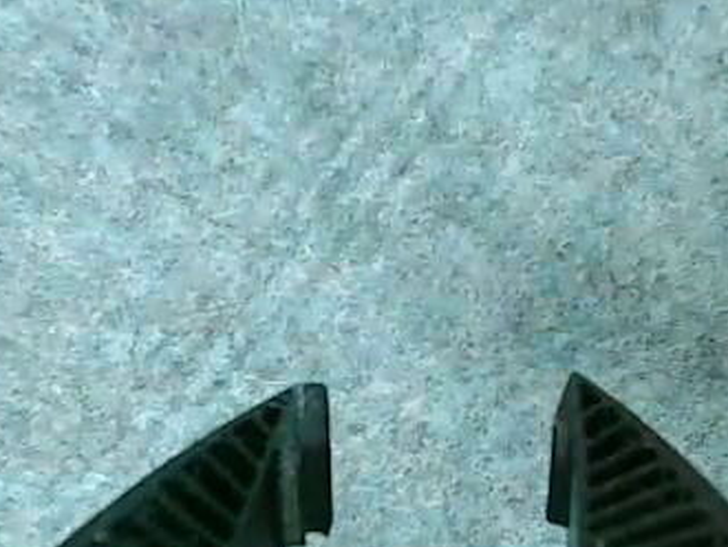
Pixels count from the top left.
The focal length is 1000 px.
Seen from the camera, the point at column 23, row 307 lies at a depth of 182 mm.
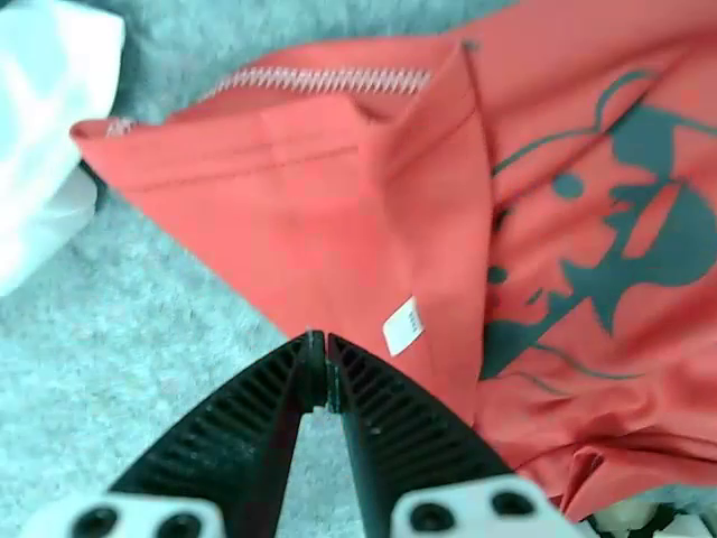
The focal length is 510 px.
Seen from the camera, the point at column 170, row 355 lies at a depth of 217 mm.
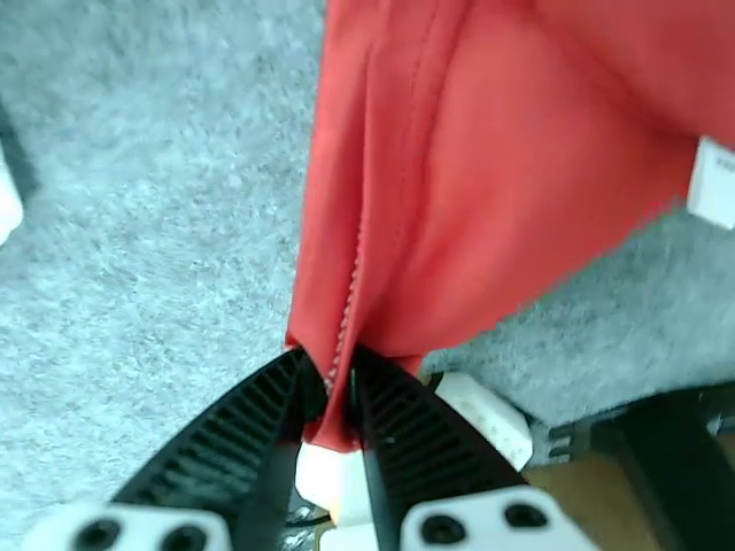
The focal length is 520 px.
Seen from the camera, the point at column 177, row 211 lies at a depth of 178 mm.
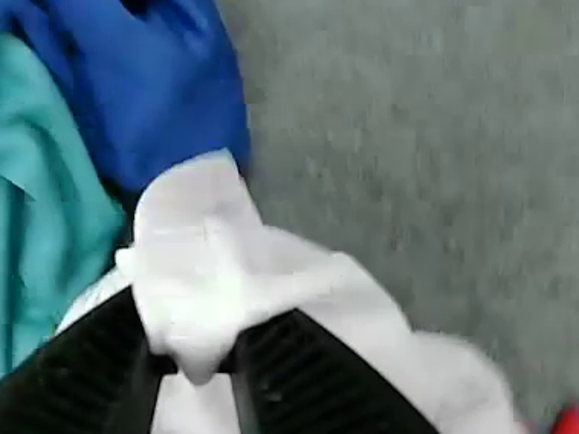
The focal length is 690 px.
Seen from the camera, the point at column 408, row 425 lies at a depth of 94 mm.
